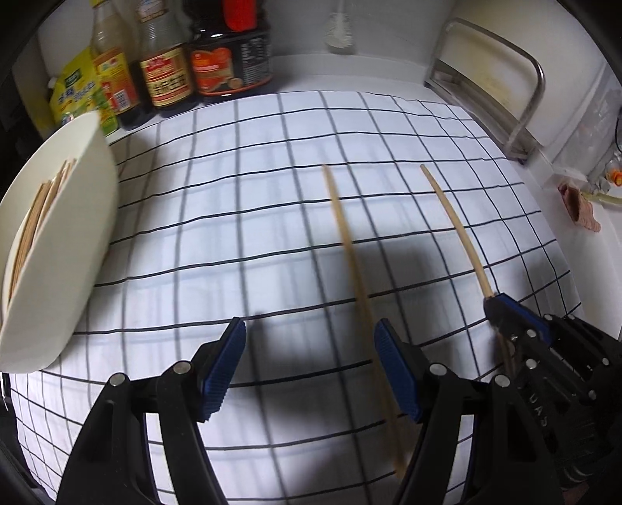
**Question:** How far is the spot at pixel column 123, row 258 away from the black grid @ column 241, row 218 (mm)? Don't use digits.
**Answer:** one hundred four millimetres

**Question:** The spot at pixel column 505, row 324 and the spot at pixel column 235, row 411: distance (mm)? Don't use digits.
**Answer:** one hundred seventy-three millimetres

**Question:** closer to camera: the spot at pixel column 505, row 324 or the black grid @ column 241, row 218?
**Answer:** the spot at pixel column 505, row 324

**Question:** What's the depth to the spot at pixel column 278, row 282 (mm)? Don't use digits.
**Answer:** one hundred forty-four millimetres

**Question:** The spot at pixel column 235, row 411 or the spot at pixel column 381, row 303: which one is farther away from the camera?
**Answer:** the spot at pixel column 381, row 303

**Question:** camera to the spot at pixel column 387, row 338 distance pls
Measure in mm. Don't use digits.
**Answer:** ninety-seven millimetres

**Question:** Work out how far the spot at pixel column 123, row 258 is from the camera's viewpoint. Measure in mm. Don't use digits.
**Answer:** one hundred forty-six millimetres

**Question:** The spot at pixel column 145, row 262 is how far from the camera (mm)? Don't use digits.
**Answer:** one hundred forty-five millimetres

